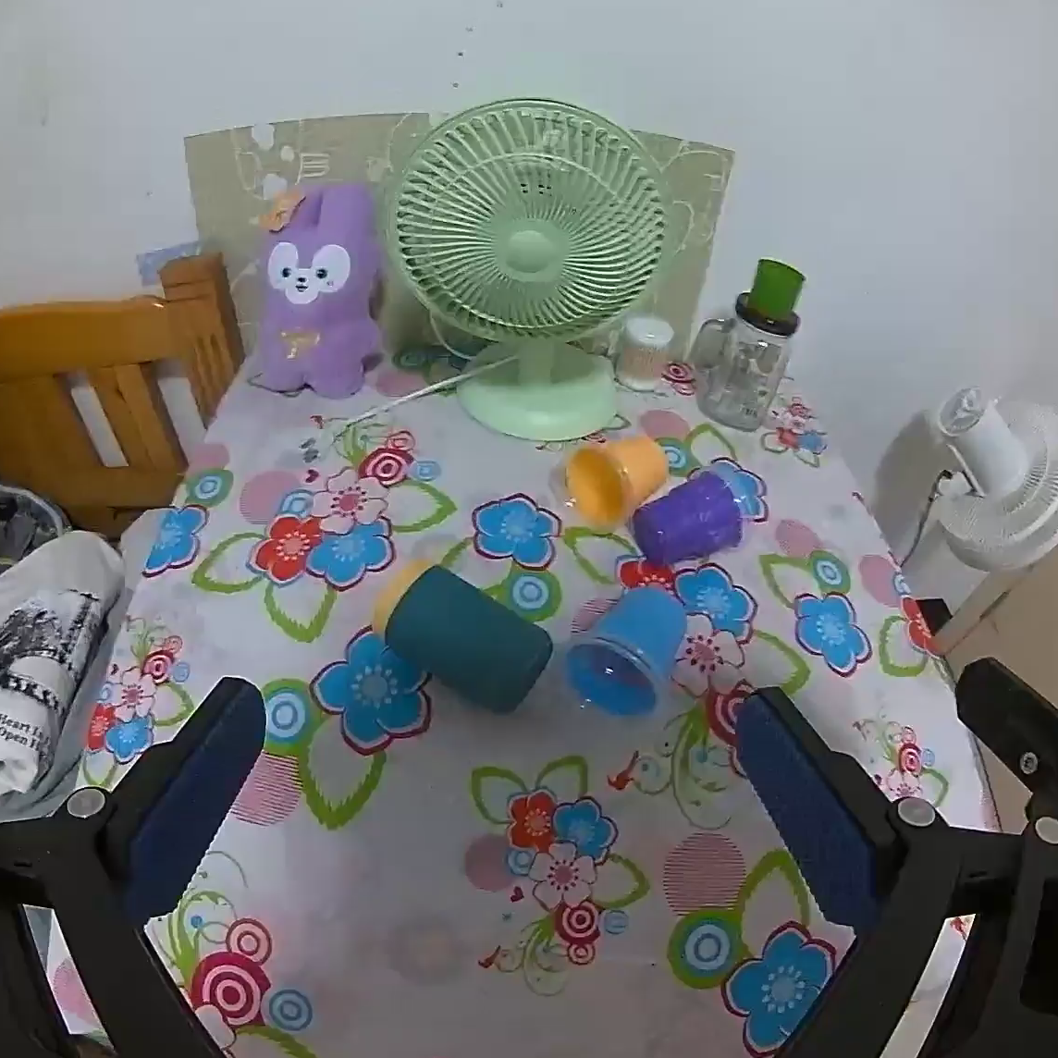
Which is shorter in length in real life, the purple plush rabbit or the orange cup at 607,481?
Answer: orange cup
Should the purple plush rabbit be moved right or left so that it lands in the horizontal middle of the photo?
Answer: right
Which horizontal direction does the green desk fan take toward the purple cup at 699,519 in this image, right or left?
Answer: right
The direction from the purple cup at 699,519 to the green desk fan in the image: down or up?
Answer: up
Is the purple plush rabbit found to the left or right of the orange cup at 607,481 in this wrist-cam image?
Answer: left
Along the camera's depth axis, is the purple plush rabbit farther or closer than the green desk fan?
Answer: farther
